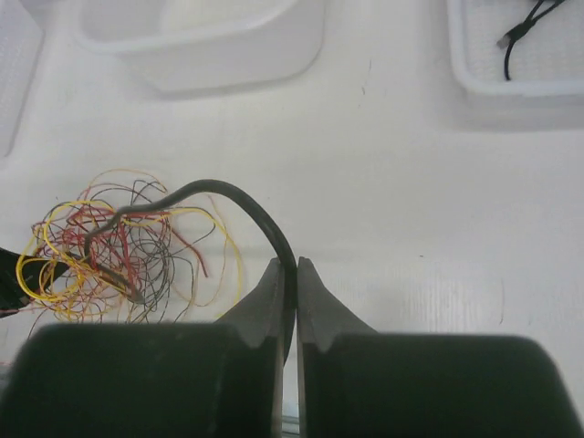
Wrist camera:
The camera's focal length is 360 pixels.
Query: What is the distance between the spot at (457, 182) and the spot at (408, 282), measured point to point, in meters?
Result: 0.14 meters
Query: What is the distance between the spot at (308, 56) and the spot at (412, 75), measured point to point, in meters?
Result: 0.15 meters
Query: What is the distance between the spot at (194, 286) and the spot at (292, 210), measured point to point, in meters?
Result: 0.17 meters
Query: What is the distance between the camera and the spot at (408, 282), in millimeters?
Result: 427 millimeters
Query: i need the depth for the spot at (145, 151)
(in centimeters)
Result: 59 centimeters
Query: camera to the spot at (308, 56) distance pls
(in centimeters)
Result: 51 centimeters
